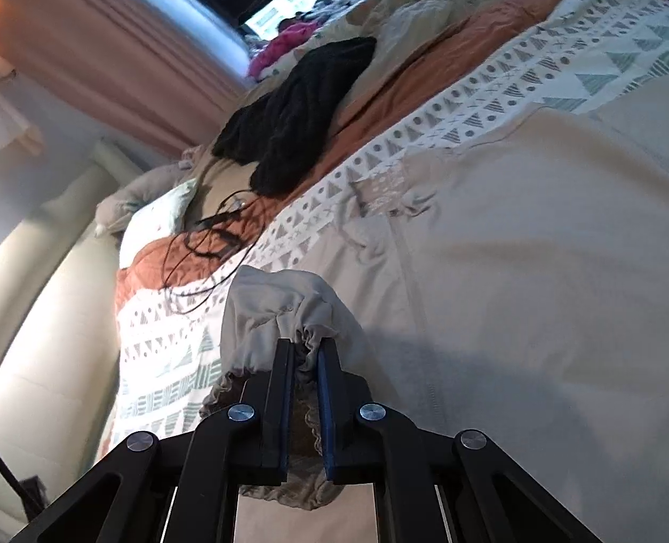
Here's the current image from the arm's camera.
Can you tell me which is farther away, pixel x=440, y=7 or pixel x=155, y=142? Reply in plain English.
As for pixel x=440, y=7 and pixel x=155, y=142, the farther away is pixel x=155, y=142.

Please report the distance between the lens and pixel x=336, y=129. Use centimetres. Reply in plain English.
The estimated depth of pixel x=336, y=129 from the camera is 69.4 cm.

distance from camera to the padded headboard, in centimetres? Reply in plain English. Answer n/a if you can't see it.
From the look of it, the padded headboard is 72.4 cm from the camera.

